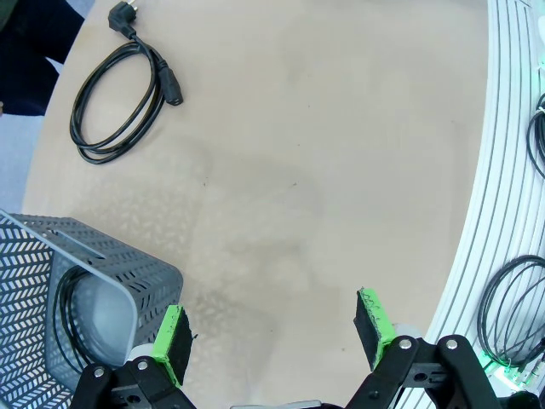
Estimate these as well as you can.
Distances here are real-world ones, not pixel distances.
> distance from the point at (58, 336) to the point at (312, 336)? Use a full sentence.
The Euclidean distance from the point at (58, 336) to the point at (312, 336) measures 38 centimeters.
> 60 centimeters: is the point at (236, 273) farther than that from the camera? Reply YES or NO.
NO
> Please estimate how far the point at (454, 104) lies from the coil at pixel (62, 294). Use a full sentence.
Going straight from the point at (454, 104) to the coil at pixel (62, 294) covers 55 centimeters.
